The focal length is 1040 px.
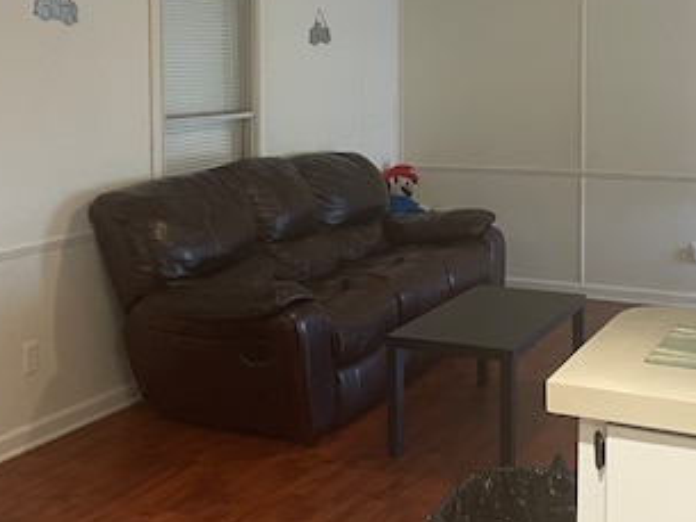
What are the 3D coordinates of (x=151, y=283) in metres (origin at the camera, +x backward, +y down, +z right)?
(-4.18, 0.08, -0.77)

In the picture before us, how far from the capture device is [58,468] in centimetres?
393

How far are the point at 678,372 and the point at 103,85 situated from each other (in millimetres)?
3037

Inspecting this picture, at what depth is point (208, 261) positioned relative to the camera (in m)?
4.34

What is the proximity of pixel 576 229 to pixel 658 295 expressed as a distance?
62 centimetres

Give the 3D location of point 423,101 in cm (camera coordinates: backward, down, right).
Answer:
(-667, -104, 49)

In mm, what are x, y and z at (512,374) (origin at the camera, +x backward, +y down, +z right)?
(-3564, 384, 561)

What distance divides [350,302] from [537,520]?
1883mm

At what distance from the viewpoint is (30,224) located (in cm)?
402

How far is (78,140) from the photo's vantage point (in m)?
4.21

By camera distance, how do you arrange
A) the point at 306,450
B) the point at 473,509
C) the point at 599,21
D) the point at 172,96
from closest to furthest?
the point at 473,509
the point at 306,450
the point at 172,96
the point at 599,21

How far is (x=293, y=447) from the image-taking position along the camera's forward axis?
4.03 meters

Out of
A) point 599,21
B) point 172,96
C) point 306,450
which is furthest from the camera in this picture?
point 599,21

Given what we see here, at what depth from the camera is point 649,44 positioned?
5.89 meters

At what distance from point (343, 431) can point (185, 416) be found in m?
0.63

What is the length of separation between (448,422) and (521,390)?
479 mm

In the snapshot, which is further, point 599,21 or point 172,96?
point 599,21

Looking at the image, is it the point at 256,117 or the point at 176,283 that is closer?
the point at 176,283

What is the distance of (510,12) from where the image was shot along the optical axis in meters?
6.28

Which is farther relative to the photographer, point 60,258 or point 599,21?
point 599,21

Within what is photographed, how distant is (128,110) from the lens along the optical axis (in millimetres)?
4451

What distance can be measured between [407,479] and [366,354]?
2.10ft

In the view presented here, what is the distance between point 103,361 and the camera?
14.6 ft
